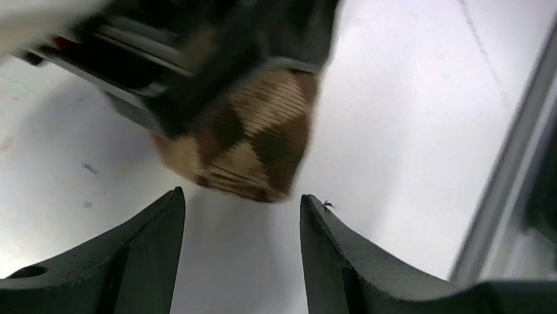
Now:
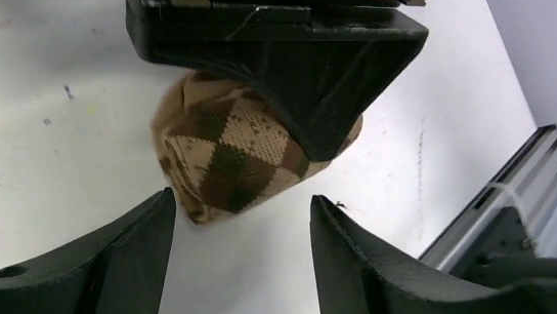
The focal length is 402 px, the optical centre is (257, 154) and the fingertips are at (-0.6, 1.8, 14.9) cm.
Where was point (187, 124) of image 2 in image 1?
[208, 144]
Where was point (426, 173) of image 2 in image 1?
[484, 29]
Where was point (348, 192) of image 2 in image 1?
[401, 100]
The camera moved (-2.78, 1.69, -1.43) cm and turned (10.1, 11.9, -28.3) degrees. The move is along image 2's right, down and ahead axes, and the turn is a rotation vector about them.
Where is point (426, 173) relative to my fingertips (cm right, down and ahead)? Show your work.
Same point in image 1: (484, 29)
Lens distortion: small
Without the rotation = (484, 29) rotated by (-10.1, -11.9, 28.3) degrees = (396, 198)
Parallax in x = 396 − 426 = -30 px
Pixels from centre = 396 − 257 = 139 px
Depth = (focal length × move right − pixels from centre × move ahead) / parallax = (402 × (-2.78) − 139 × (-1.43)) / (-30) = (-1117.56 − (-198.77)) / (-30) = -918.79 / (-30) = 30.6 cm
Right of the camera = (x − centre x) × depth / focal length = (426 − 257) × 30.6 / 402 = 12.9 cm
Down from the camera = (y − centre y) × depth / focal length = (173 − 154) × 30.6 / 402 = 1.4 cm
From the fingertips = (right, down, depth) − fingertips = (12.9, 1.4, 30.6) − (-0.6, 1.8, 14.9) = (13.5, -0.4, 15.7) cm
If I closed now, would that point be between the fingertips? no
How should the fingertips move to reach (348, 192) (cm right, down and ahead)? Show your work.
Same point in image 1: (401, 100)
Lens distortion: small
Without the rotation = (401, 100) rotated by (-10.1, -11.9, 28.3) degrees = (307, 221)
Parallax in x = 307 − 348 = -41 px
Pixels from centre = 307 − 257 = 50 px
Depth = (focal length × move right − pixels from centre × move ahead) / parallax = (402 × (-2.78) − 50 × (-1.43)) / (-41) = (-1117.56 − (-71.5)) / (-41) = -1046.06 / (-41) = 25.5 cm
Right of the camera = (x − centre x) × depth / focal length = (348 − 257) × 25.5 / 402 = 5.8 cm
Down from the camera = (y − centre y) × depth / focal length = (192 − 154) × 25.5 / 402 = 2.4 cm
From the fingertips = (right, down, depth) − fingertips = (5.8, 2.4, 25.5) − (-0.6, 1.8, 14.9) = (6.4, 0.6, 10.6) cm
If I closed now, would that point be between the fingertips? no
